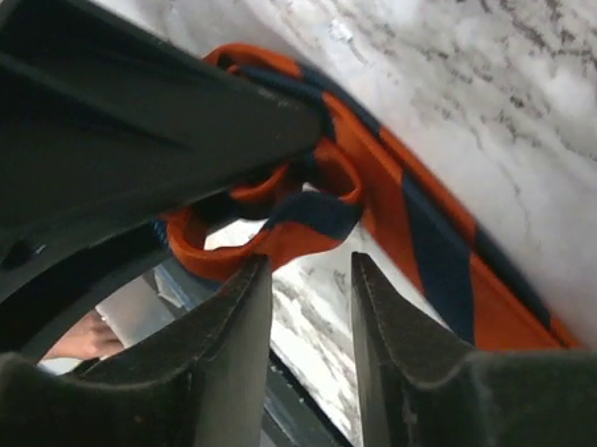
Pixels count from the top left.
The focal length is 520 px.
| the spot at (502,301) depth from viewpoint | 5.2 inches |
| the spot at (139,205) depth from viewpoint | 4.8 inches |
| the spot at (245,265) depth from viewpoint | 5.2 inches |
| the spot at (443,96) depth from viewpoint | 4.6 inches |
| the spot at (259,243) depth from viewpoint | 5.6 inches |
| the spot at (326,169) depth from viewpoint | 6.1 inches |
